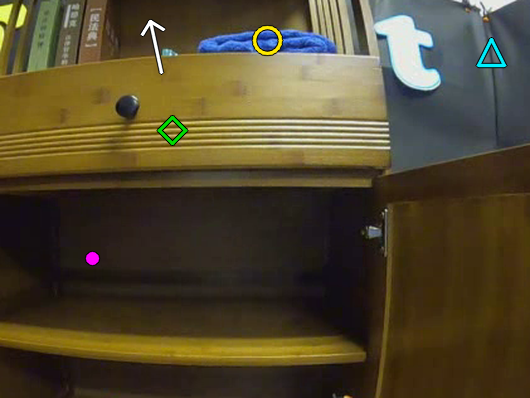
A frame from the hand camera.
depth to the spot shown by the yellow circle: 20.3 centimetres
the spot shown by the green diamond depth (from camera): 15.6 centimetres
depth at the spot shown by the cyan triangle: 45.4 centimetres
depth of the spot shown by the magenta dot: 30.3 centimetres
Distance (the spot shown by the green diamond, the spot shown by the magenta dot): 20.0 centimetres
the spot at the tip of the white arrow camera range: 31.3 centimetres
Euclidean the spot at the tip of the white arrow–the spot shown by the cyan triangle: 43.4 centimetres
